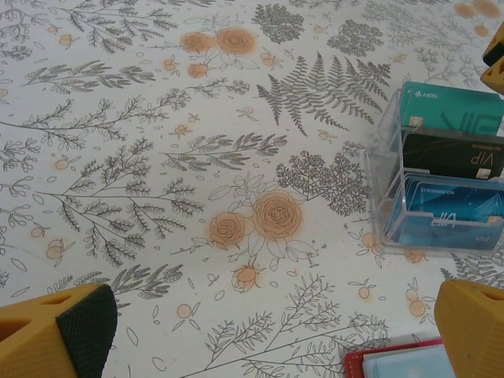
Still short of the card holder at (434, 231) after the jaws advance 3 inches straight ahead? Yes
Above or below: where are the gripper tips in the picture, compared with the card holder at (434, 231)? Below
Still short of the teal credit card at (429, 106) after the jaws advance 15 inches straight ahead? No
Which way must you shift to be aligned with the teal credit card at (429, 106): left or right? Right
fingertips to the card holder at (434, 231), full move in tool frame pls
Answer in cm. 12.4 centimeters right, 7.7 centimeters down and 14.3 centimeters forward
